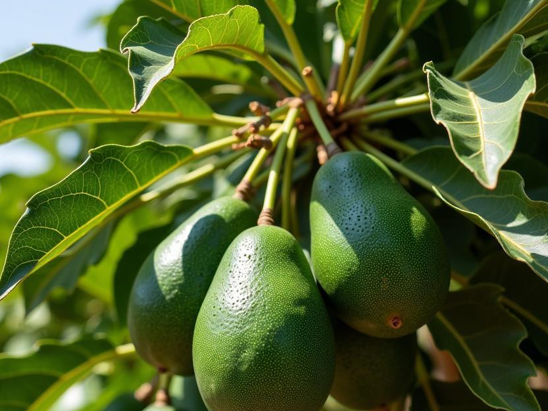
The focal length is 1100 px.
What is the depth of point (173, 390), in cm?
78.0
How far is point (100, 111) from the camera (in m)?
0.698
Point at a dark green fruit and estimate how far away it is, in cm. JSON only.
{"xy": [264, 339], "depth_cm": 55.8}
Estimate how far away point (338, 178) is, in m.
0.612
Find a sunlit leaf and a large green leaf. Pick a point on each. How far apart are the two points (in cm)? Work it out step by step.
Sunlit leaf: pixel (483, 110), depth ≈ 54.8 cm
Large green leaf: pixel (30, 112), depth ≈ 68.4 cm
Difference in the image plane ≈ 24.8 cm
Depth difference = 68.4 - 54.8 = 13.6 cm
Straight-line distance = sqrt(difference in the image plane^2 + depth difference^2) = sqrt(24.8^2 + 13.6^2) = 28.3 cm
